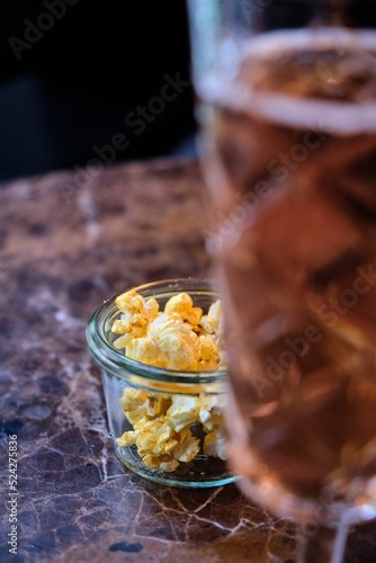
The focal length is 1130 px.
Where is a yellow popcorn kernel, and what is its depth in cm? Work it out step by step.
Pixel: (155, 438)
Endpoints: (137, 446), (172, 430)
Apparent size = √((172 - 137)² + (446 - 430)²) = 38 px
True size ≈ 1.6 cm
Distance = focal length × true size / apparent size = 1130 × 1.6 / 38 = 47.6 cm
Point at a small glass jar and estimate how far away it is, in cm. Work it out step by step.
Pixel: (161, 398)
Endpoints: (134, 287), (190, 485)
Apparent size = √((190 - 134)² + (485 - 287)²) = 206 px
True size ≈ 8.6 cm
Distance = focal length × true size / apparent size = 1130 × 8.6 / 206 = 47.2 cm
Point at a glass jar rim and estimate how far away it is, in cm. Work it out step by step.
Pixel: (135, 366)
Endpoints: (89, 350), (218, 297)
Apparent size = √((218 - 89)² + (350 - 297)²) = 139 px
True size ≈ 6.0 cm
Distance = focal length × true size / apparent size = 1130 × 6.0 / 139 = 48.8 cm
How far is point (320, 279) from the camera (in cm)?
35.4
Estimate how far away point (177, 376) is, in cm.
45.8
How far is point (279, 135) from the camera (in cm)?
34.2
